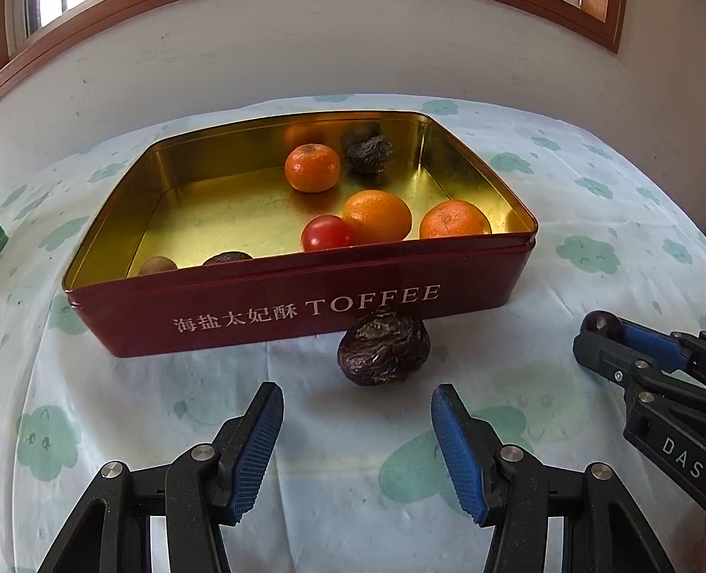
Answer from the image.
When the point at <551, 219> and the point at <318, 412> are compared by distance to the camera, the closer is the point at <318, 412>.
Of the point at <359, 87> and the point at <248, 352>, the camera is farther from the point at <359, 87>.
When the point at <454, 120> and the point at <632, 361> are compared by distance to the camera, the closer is the point at <632, 361>.
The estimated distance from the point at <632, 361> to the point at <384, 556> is 133 millimeters.
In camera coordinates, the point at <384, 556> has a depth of 87 millimeters.
